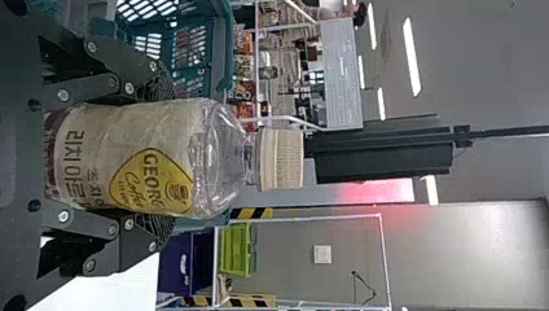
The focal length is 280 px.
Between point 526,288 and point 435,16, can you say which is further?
point 435,16

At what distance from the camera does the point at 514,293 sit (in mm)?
1820

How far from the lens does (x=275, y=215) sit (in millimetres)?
2229

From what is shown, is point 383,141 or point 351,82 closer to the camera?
point 383,141

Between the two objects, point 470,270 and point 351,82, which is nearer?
point 351,82

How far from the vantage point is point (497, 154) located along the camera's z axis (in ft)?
7.85

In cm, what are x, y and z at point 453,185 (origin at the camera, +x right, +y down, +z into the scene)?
(193.8, 35.1, 309.0)

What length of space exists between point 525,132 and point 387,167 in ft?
2.10

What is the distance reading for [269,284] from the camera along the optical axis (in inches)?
82.95

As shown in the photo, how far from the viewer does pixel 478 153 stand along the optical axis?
2664 mm

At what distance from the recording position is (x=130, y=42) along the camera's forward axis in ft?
2.02

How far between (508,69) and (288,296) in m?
2.52

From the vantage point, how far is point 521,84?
214.0 cm

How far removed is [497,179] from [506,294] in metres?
0.98

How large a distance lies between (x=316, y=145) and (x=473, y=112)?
2.16 m

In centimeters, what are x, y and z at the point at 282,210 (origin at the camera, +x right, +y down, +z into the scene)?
(3.3, 44.6, 223.0)

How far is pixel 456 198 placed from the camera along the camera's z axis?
118.76 inches

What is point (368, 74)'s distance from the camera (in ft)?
22.03

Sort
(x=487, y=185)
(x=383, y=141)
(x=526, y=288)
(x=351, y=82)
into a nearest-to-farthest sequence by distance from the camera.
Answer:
(x=383, y=141), (x=351, y=82), (x=526, y=288), (x=487, y=185)

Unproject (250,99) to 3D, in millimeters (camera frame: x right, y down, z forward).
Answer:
(-168, -329, 1679)

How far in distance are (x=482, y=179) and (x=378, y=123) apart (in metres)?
1.74

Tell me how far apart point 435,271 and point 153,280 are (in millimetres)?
1937

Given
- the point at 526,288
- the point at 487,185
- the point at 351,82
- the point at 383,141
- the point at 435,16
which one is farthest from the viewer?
the point at 435,16
